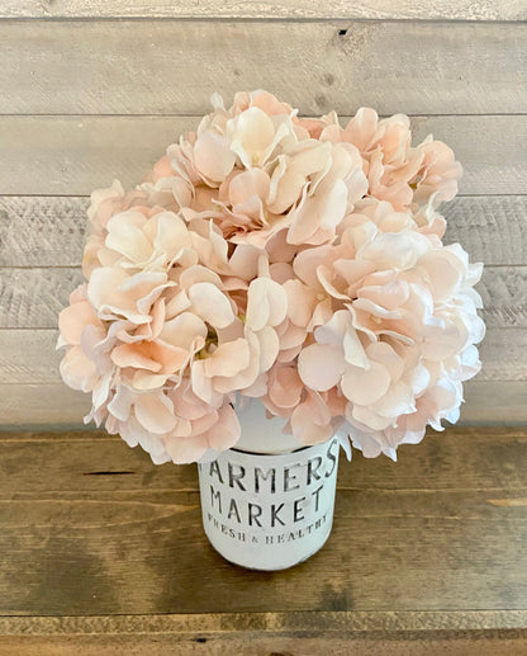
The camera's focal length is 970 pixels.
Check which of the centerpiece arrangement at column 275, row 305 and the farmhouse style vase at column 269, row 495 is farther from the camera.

The farmhouse style vase

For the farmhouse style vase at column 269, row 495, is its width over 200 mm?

No

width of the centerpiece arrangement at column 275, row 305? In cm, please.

25.9 cm

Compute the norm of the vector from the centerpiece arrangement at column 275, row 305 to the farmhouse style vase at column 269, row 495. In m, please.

0.204 m

